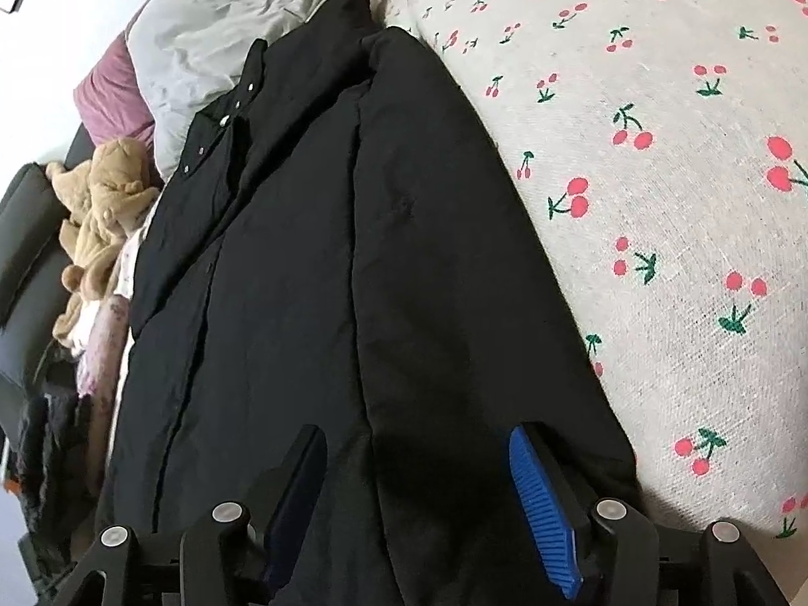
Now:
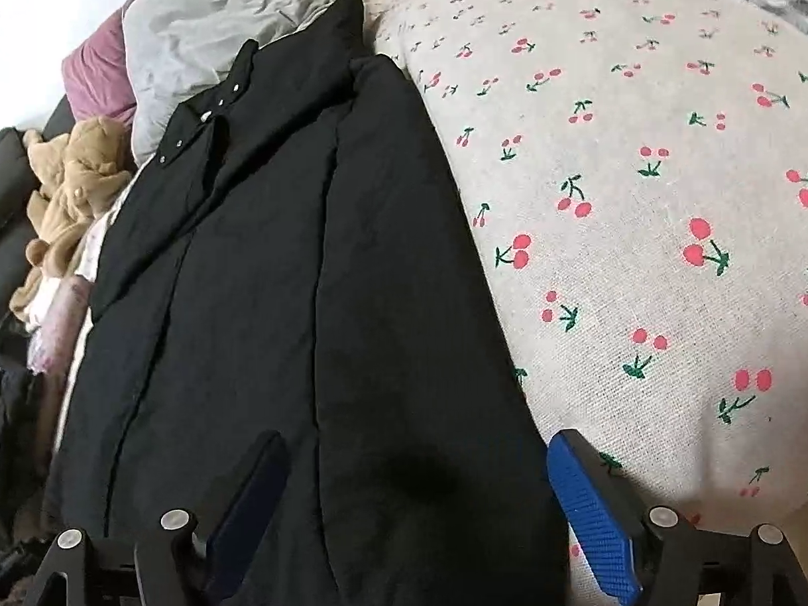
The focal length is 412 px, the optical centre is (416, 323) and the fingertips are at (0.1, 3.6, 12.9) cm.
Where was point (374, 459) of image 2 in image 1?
[434, 458]
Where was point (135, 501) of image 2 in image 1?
[181, 513]
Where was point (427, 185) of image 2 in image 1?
[459, 146]
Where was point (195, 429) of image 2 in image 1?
[238, 435]
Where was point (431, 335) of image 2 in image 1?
[484, 307]
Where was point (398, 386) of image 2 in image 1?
[450, 373]
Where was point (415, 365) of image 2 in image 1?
[470, 344]
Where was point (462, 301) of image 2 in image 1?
[513, 269]
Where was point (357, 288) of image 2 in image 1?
[395, 266]
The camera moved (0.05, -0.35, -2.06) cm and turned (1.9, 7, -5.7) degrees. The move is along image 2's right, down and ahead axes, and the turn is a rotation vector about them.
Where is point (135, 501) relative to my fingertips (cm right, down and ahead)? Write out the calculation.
In image 1: (181, 513)
Lens distortion: too large to triangulate
Depth ~ 21.1 cm
Right of the camera ~ -19.0 cm
Down from the camera ~ 12.1 cm
From the fingertips = (right, down, depth) - fingertips = (-19.0, 12.1, 21.1) - (0.1, 3.6, 12.9) = (-19.1, 8.5, 8.2) cm
Between the fingers? no
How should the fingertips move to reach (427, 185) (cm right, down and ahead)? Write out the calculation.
In image 1: (459, 146)
Lens distortion: too large to triangulate
Depth ~ 17.8 cm
Right of the camera ~ 0.5 cm
Down from the camera ~ -6.2 cm
From the fingertips = (right, down, depth) - fingertips = (0.5, -6.2, 17.8) - (0.1, 3.6, 12.9) = (0.4, -9.8, 4.9) cm
Between the fingers? no
